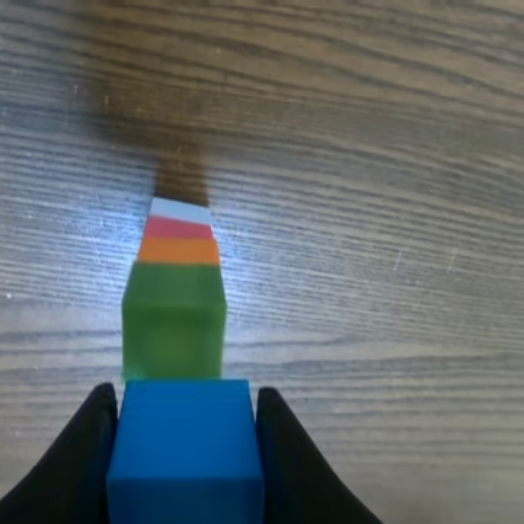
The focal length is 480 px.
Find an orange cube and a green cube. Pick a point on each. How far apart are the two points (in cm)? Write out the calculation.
Orange cube: pixel (178, 252), depth ≈ 14.5 cm
Green cube: pixel (173, 323), depth ≈ 12.2 cm
Gap in the image plane ≈ 1.9 cm
Depth gap = 14.5 - 12.2 = 2.3 cm
Distance = √(gap in the image plane² + depth gap²) = √(1.9² + 2.3²) = 3.0 cm
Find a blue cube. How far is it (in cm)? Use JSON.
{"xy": [184, 459], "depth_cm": 7.5}
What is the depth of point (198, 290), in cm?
12.7
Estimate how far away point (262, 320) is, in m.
0.235
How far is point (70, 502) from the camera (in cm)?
6.1
